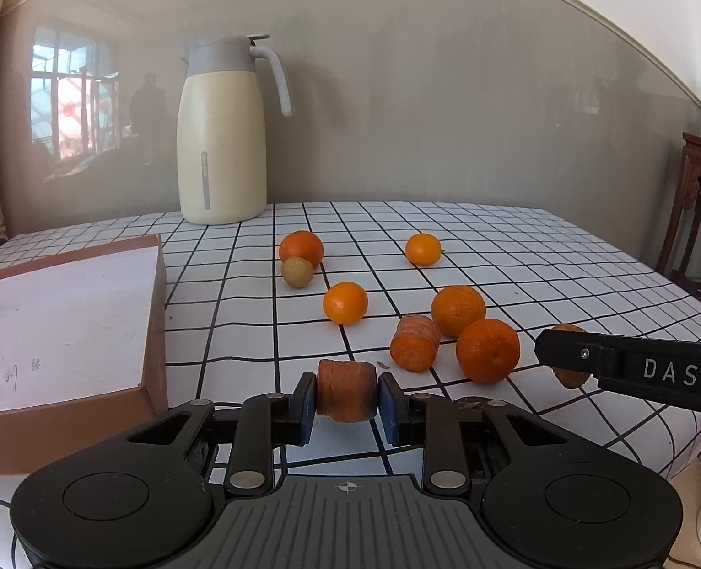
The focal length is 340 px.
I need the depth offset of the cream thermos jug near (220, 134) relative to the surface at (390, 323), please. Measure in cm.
approx. 14.1cm

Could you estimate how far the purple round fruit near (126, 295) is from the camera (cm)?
not in the image

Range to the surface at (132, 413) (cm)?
approx. 11.4cm

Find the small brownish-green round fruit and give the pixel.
(298, 272)

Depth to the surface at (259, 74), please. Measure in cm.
approx. 45.2cm

